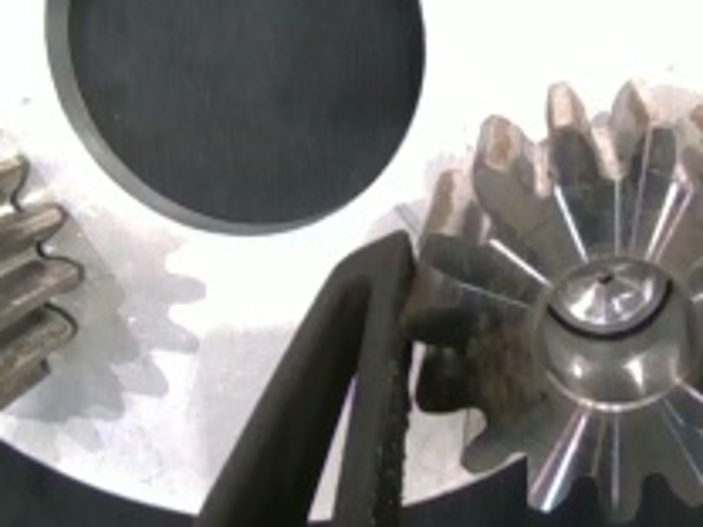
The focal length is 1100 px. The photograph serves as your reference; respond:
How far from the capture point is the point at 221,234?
0.16 metres

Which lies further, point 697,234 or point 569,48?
point 569,48

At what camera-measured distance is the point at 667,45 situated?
0.457 feet

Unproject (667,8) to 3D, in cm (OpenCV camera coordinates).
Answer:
(4.1, -3.3, 13.8)

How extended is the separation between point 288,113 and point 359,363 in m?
0.06

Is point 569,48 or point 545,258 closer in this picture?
point 545,258

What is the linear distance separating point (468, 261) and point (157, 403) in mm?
72

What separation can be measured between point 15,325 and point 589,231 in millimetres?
82

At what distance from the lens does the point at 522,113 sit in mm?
145

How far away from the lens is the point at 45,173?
6.26 inches

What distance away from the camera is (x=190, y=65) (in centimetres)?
15.7

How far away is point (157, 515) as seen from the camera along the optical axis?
17.7cm

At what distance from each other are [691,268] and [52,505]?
118 millimetres

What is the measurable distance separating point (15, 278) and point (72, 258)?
0.044 ft

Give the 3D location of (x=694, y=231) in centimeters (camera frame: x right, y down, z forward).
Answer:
(3.2, -0.3, 10.1)

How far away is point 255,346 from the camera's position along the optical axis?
0.526ft

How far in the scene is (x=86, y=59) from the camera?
0.16 m

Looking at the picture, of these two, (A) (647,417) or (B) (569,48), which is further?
(B) (569,48)

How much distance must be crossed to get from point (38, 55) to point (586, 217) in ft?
0.28

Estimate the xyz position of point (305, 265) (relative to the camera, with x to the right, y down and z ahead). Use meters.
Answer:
(-0.006, 0.000, 0.156)

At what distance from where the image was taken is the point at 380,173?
155mm
